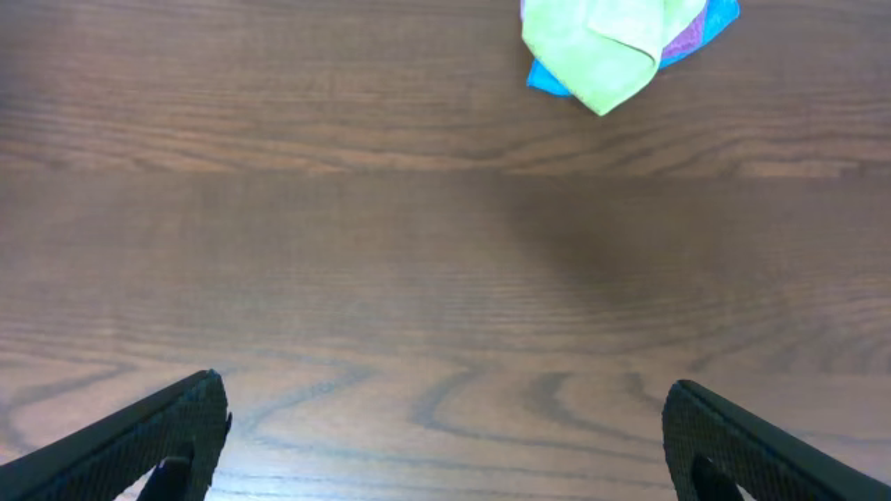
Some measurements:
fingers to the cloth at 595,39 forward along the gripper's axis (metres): 0.395
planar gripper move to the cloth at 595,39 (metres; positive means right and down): (0.142, -0.075)
